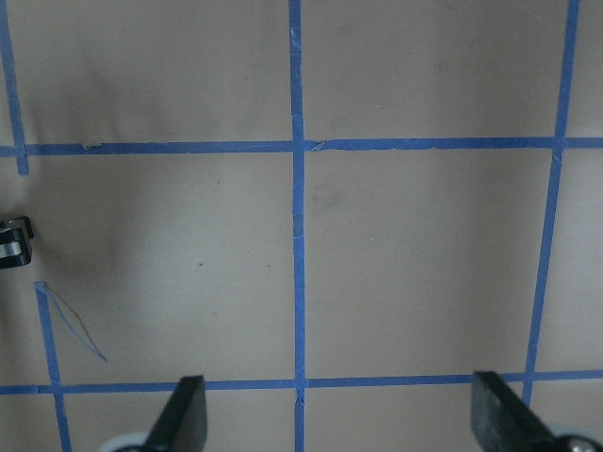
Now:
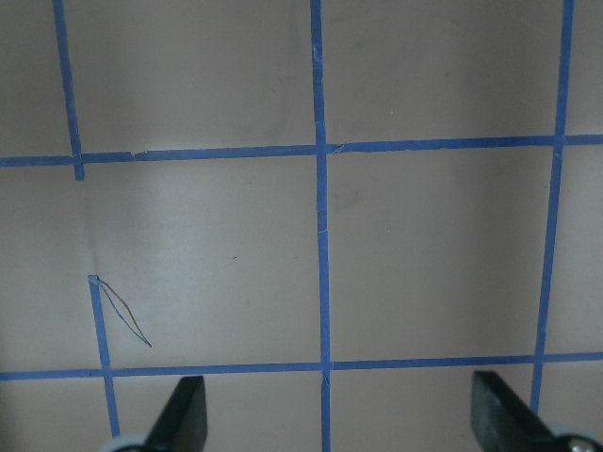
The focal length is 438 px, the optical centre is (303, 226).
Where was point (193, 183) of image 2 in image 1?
[154, 180]
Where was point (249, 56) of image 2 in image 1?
[218, 38]
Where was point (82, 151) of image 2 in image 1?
[26, 141]
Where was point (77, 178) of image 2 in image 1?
[20, 172]
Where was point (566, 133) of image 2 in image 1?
[567, 134]
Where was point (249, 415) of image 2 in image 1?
[215, 436]
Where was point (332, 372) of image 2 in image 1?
[306, 390]
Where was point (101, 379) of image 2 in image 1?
[50, 395]
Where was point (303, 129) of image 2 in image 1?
[279, 123]
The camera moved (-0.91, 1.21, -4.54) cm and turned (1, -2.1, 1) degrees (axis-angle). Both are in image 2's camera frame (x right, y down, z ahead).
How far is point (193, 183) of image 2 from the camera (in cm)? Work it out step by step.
Match in image 1: (154, 180)
Lens distortion: small
Without the rotation = (154, 180) rotated by (-1, 2.1, -1) degrees = (171, 191)
Parallax in x = 171 − 193 = -22 px
Pixels from centre = 171 − 303 = -132 px
Depth = (focal length × move right − pixels from centre × move ahead) ÷ parallax = (438 × (-0.91) − (-132) × (-4.54)) ÷ (-22) = (-398.58 − 599.28) ÷ (-22) = -997.86 ÷ (-22) = 45.4 cm
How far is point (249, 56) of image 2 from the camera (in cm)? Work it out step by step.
Match in image 1: (218, 38)
Lens distortion: small
Without the rotation = (218, 38) rotated by (-1, 2.1, -1) degrees = (232, 50)
Parallax in x = 232 − 249 = -17 px
Pixels from centre = 232 − 303 = -71 px
Depth = (focal length × move right − pixels from centre × move ahead) ÷ parallax = (438 × (-0.91) − (-71) × (-4.54)) ÷ (-17) = (-398.58 − 322.34) ÷ (-17) = -720.92 ÷ (-17) = 42.4 cm
